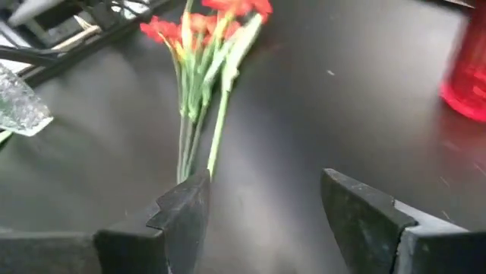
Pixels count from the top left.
Moving forward 10 cm along where it's aimed, does the hand stay short of the small red bottle @ column 467, row 72? True or false?
False.

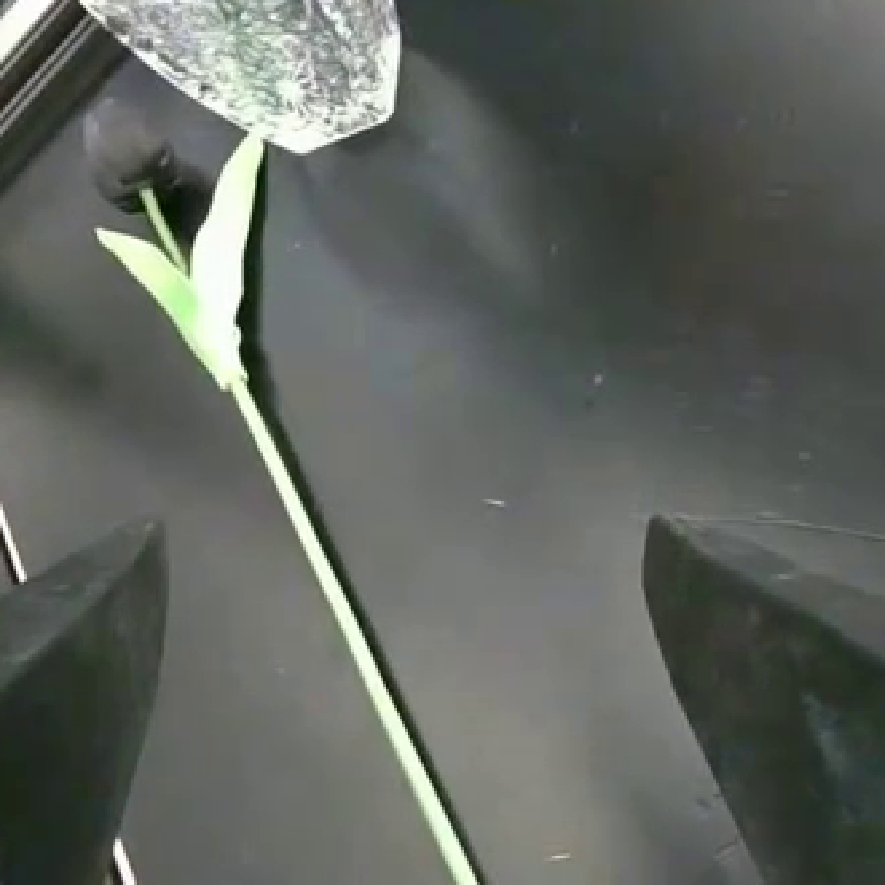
Moving forward 30 cm along where it's aimed, does the hand stay short of the dark-bloomed flower @ column 130, row 154? True or false?
False.

